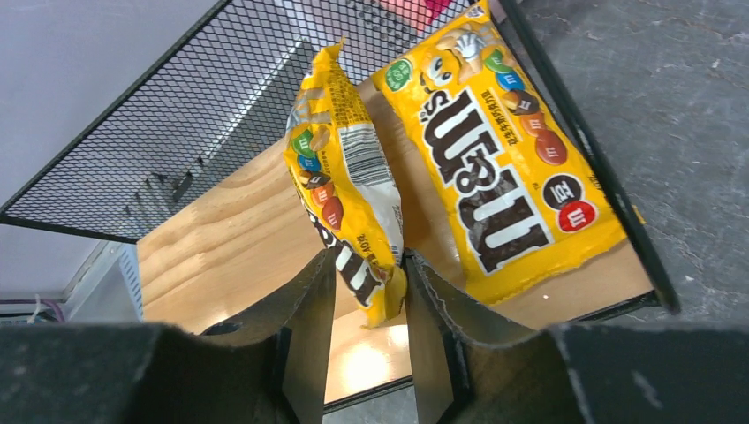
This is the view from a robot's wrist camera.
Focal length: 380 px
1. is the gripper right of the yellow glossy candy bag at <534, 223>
No
